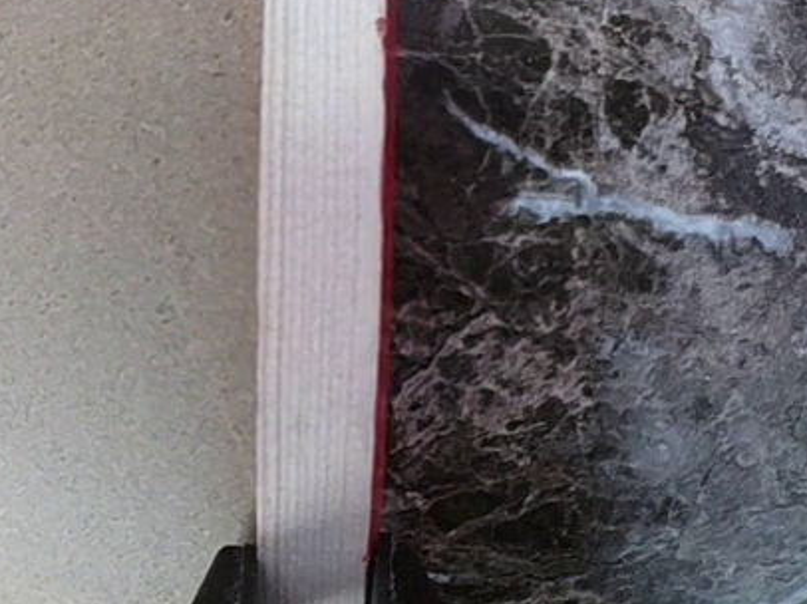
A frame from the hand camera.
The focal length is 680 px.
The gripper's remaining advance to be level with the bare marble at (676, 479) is 5 millimeters.
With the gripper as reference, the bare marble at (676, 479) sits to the right.
